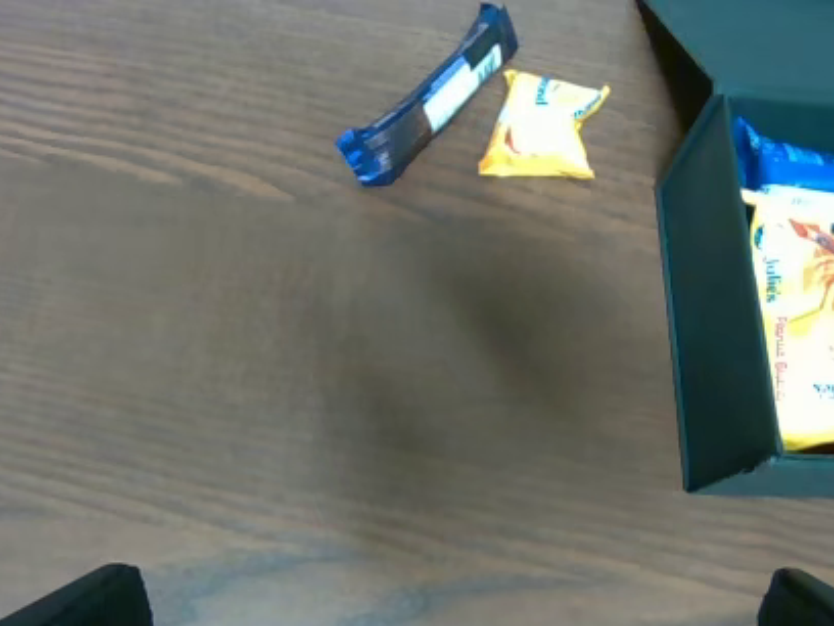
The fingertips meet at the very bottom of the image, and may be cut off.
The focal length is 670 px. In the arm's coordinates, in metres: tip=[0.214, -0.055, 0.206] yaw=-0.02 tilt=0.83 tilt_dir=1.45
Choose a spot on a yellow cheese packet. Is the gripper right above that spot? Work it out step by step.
Yellow cheese packet: at (536, 146)
Where the gripper would land: (394, 617)
Offset right in the image ≈ 0.069 m
Offset up in the image ≈ 0.242 m
Image right, in the arm's axes = (cos(yaw), sin(yaw)) = (cos(-0.02), sin(-0.02)) = (1.000, -0.020)
Image up, in the arm's axes = (-sin(yaw), cos(yaw)) = (0.020, 1.000)
Move = offset right * image right + offset up * image up = 0.069 * (1.000, -0.020) + 0.242 * (0.020, 1.000) = (0.074, 0.241) m
New position = tip + move = (0.214, -0.055) + (0.074, 0.241) = (0.288, 0.186) m
Distance to move = sqrt(0.074^2 + 0.241^2) = 0.252 m
Lined up (within 0.02 m)? 0.252 >= 0.02, so no
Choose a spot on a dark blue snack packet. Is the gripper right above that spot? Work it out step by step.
Dark blue snack packet: at (377, 146)
Where the gripper would land: (394, 617)
Offset right in the image ≈ -0.018 m
Offset up in the image ≈ 0.235 m
Image right, in the arm's axes = (cos(yaw), sin(yaw)) = (cos(-0.02), sin(-0.02)) = (1.000, -0.020)
Image up, in the arm's axes = (-sin(yaw), cos(yaw)) = (0.020, 1.000)
Move = offset right * image right + offset up * image up = -0.018 * (1.000, -0.020) + 0.235 * (0.020, 1.000) = (-0.013, 0.235) m
New position = tip + move = (0.214, -0.055) + (-0.013, 0.235) = (0.201, 0.180) m
Distance to move = sqrt((-0.013)^2 + 0.235^2) = 0.235 m
Lined up (within 0.02 m)? 0.235 >= 0.02, so no
